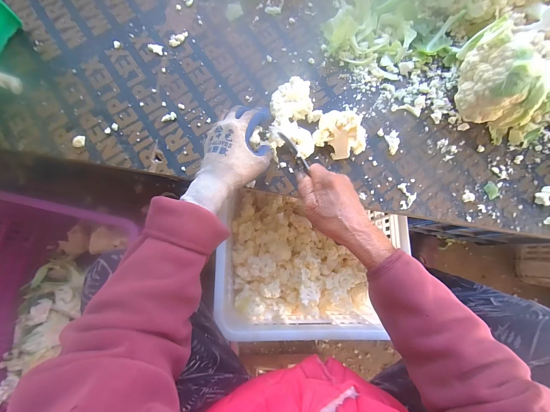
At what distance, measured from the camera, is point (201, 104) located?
0.416 meters

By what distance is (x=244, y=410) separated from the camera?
0.580ft

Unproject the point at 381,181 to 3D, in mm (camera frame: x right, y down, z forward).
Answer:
(170, -39, 406)

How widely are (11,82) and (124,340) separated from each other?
1.464ft

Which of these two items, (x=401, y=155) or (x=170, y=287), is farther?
(x=401, y=155)

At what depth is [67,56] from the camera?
41.9 cm

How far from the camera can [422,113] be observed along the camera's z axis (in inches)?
16.68

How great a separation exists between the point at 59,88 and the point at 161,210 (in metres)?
0.319

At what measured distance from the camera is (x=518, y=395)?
8.19 inches

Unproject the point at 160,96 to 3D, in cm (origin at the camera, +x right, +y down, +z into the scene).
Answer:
(-18.7, -18.0, 41.5)

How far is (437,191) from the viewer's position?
0.406 m

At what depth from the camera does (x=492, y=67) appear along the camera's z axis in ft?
1.106

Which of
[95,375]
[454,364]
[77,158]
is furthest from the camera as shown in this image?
[77,158]

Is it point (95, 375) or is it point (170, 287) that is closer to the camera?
point (95, 375)

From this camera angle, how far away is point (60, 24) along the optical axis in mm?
430

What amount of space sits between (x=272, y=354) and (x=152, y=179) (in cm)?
58.8

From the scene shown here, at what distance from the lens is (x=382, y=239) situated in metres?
0.287

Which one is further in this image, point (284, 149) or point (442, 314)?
point (284, 149)

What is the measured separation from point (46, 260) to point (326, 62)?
2.635 ft

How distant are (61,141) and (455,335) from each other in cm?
56.8

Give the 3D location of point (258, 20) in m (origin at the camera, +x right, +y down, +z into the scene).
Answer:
(-0.030, -0.328, 0.447)

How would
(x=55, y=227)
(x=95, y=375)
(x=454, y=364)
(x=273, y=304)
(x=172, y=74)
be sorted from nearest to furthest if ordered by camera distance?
(x=95, y=375)
(x=454, y=364)
(x=172, y=74)
(x=273, y=304)
(x=55, y=227)

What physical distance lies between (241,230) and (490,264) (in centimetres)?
75.0
